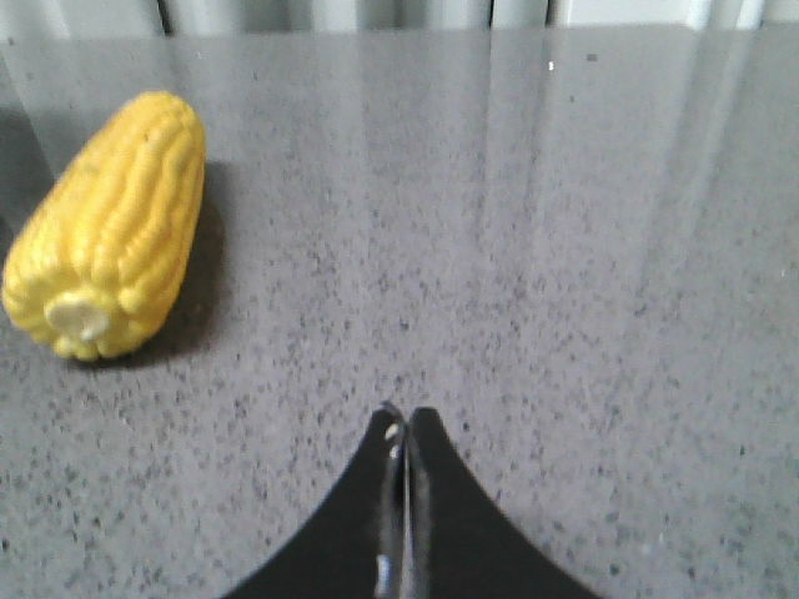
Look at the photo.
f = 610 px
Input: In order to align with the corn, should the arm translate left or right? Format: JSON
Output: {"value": "left"}
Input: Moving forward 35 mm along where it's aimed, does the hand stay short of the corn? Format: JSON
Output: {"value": true}
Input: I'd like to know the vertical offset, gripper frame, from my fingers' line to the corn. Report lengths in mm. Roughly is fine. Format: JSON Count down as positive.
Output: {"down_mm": -13}
